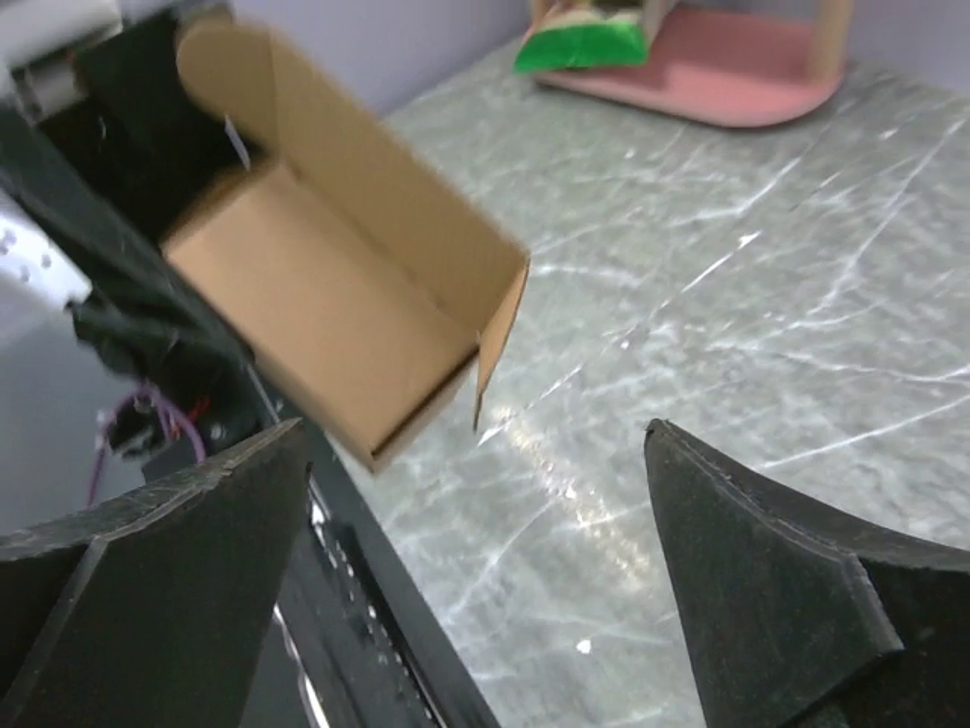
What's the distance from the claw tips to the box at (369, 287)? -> Around 9.8 centimetres to the box at (369, 287).
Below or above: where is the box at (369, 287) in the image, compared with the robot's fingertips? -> In the image, the box at (369, 287) is above the robot's fingertips.
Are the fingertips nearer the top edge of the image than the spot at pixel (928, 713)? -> Yes.
